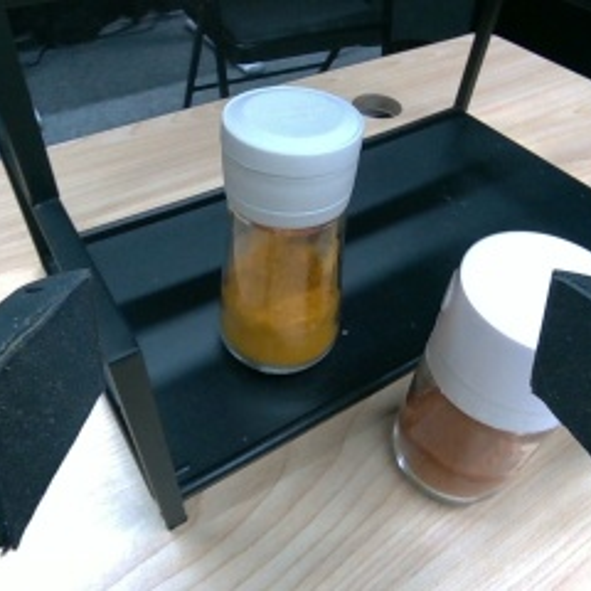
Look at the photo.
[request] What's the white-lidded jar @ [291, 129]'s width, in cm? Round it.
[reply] about 5 centimeters
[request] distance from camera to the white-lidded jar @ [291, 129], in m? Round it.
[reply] about 0.20 meters
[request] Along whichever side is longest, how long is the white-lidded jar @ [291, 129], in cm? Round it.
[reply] about 14 centimeters
